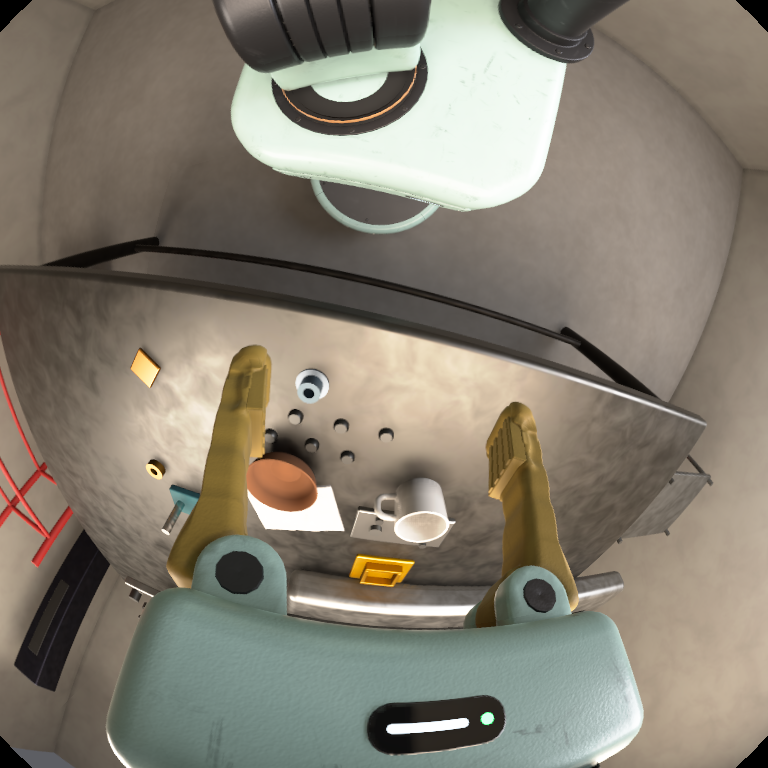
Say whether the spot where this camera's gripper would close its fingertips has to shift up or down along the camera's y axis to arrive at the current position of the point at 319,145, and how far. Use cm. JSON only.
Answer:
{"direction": "up", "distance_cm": 18.1}

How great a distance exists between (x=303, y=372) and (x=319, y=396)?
0.137 ft

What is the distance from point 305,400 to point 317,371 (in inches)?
1.69

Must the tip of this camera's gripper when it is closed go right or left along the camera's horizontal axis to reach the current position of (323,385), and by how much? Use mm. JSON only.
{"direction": "left", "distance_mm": 86}

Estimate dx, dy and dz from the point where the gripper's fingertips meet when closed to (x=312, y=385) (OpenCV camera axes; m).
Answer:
(-0.096, -0.006, 0.272)

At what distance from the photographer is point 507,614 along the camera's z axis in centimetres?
5.0

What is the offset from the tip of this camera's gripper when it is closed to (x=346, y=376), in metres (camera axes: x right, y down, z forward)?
(-0.053, -0.018, 0.297)

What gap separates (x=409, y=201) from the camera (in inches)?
31.77

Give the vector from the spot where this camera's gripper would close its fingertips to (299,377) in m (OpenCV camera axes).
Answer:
(-0.119, -0.017, 0.292)

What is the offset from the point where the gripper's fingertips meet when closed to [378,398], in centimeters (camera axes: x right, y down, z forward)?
(-0.9, 1.3, 31.4)

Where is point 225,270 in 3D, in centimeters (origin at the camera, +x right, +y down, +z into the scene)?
(-63.0, -45.1, 108.3)

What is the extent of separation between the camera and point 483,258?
3.507 feet

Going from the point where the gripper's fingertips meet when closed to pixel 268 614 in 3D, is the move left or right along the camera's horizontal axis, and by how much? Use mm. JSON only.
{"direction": "left", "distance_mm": 18}

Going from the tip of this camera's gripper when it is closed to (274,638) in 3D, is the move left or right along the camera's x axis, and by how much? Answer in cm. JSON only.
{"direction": "left", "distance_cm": 1.6}

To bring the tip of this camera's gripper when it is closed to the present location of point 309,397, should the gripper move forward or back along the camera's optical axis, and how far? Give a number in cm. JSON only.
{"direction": "forward", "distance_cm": 28.4}

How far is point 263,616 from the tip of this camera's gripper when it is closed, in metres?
0.11

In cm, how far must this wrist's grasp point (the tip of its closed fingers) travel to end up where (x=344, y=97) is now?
22.0

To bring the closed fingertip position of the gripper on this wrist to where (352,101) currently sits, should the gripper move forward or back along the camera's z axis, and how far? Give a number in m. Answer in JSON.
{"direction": "forward", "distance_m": 0.026}

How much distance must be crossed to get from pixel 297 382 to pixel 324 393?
42 mm

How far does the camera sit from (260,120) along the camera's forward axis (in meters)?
0.17
